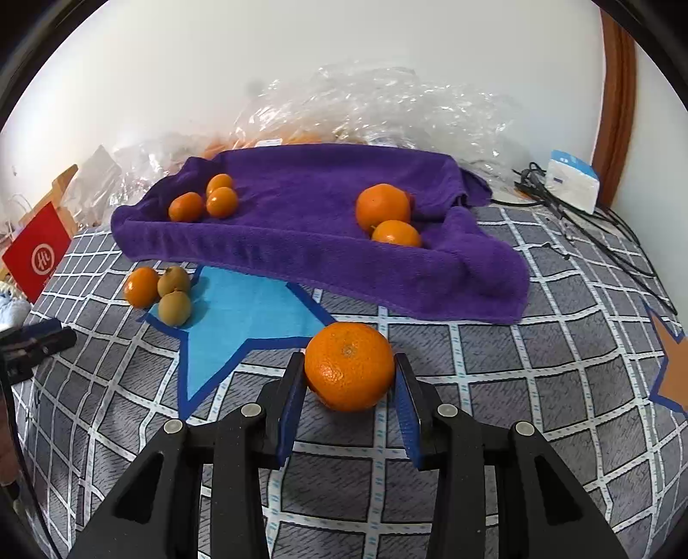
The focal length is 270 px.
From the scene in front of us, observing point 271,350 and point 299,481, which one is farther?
point 271,350

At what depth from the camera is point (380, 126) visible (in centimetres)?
31.7

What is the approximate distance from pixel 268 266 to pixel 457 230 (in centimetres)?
13.0

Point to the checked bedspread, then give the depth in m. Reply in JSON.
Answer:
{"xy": [495, 379], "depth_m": 0.122}

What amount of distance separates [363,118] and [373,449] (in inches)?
15.87

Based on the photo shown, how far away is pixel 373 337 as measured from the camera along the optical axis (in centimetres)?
10.5

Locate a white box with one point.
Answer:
(572, 179)

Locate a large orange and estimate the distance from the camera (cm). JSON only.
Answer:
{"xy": [349, 366], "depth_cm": 9.5}

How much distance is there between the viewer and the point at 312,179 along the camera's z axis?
0.293m

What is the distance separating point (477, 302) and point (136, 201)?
0.464 meters

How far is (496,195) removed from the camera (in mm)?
268

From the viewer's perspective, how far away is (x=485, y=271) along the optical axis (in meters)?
0.137

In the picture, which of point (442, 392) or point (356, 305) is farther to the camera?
point (356, 305)

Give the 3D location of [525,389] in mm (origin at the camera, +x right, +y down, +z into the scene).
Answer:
(96, 52, 114)

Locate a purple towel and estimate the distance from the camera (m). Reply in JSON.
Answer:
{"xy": [310, 224], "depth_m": 0.223}

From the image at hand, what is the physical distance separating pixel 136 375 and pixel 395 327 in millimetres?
175

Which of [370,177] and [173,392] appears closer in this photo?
[173,392]

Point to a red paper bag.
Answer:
(37, 254)

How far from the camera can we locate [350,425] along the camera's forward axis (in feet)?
0.370

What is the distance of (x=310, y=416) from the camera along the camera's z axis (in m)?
0.117

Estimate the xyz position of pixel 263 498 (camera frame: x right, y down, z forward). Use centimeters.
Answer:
(-3.8, 9.1, 8.7)

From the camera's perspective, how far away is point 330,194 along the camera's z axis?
26.3 cm
